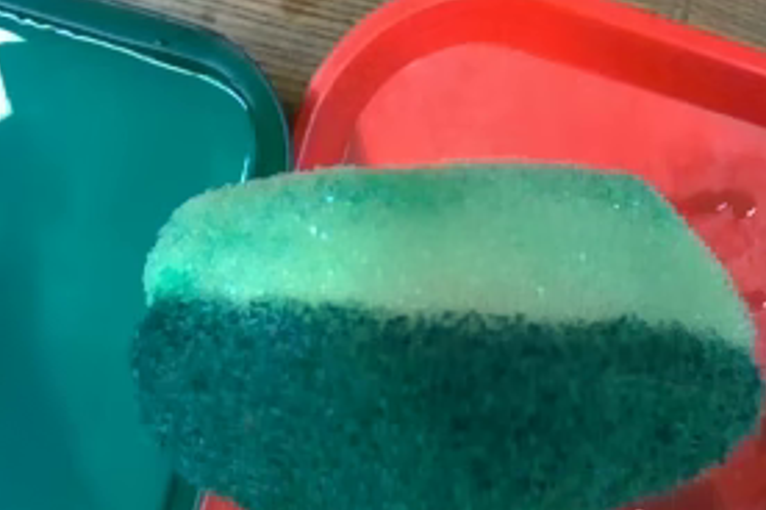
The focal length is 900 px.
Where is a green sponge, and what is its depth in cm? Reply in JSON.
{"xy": [450, 339], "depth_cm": 6.6}
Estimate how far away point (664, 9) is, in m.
0.22
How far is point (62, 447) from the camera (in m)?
0.22
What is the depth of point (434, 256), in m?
0.07
